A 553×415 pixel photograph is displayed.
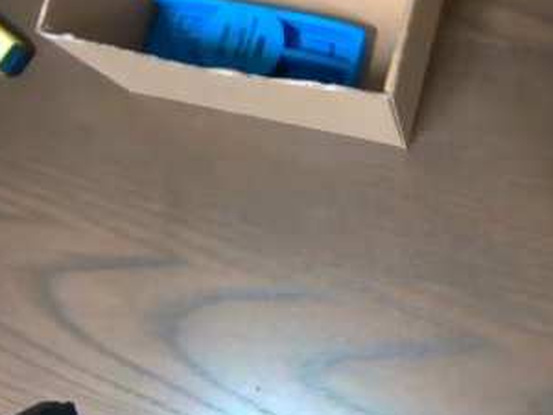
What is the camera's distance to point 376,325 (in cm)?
35.6

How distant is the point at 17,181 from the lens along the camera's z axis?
1.440 ft

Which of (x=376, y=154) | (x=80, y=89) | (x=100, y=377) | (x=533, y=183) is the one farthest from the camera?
(x=80, y=89)

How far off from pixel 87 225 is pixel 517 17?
12.21 inches

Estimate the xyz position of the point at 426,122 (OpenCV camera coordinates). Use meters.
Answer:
(0.094, -0.053, 0.366)

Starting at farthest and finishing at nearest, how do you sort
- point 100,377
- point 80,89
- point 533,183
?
point 80,89 → point 100,377 → point 533,183

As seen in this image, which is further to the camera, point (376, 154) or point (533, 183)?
point (376, 154)

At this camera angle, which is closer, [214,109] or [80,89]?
[214,109]

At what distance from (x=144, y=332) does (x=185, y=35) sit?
0.632ft

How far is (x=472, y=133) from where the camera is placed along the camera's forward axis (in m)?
0.357

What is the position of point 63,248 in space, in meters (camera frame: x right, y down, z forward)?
(-0.140, 0.028, 0.421)

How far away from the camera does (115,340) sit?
401 mm

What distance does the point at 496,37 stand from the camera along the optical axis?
0.362m

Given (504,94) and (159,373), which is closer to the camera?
(504,94)

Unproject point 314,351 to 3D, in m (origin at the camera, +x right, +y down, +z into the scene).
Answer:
(0.024, 0.088, 0.364)

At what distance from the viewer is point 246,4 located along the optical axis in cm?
38.1

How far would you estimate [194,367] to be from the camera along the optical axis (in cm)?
38.4

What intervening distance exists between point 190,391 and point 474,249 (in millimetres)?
197

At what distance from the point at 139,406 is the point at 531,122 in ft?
0.993

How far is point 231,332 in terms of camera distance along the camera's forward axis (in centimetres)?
38.0

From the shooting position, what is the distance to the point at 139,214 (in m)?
0.410

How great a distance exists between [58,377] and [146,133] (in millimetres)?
170

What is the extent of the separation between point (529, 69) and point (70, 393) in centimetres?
35.8
